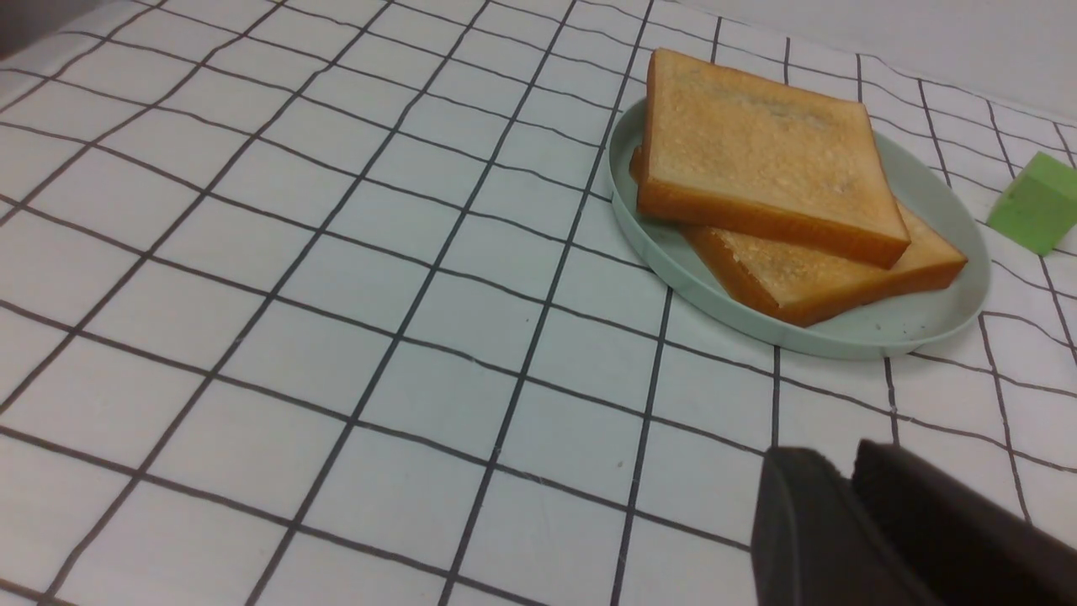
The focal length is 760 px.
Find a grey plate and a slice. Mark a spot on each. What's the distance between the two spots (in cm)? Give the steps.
Grey plate: at (903, 322), depth ≈ 32.9 cm
Slice: at (761, 154), depth ≈ 33.6 cm
Offset across the image ≈ 9.5 cm
Depth offset = 33.6 − 32.9 = 0.7 cm
Total distance = √(offset across the image² + depth offset²) = √(9.5² + 0.7²) = 9.5 cm
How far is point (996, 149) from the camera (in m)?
0.470
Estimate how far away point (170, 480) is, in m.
0.214
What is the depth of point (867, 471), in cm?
10.7
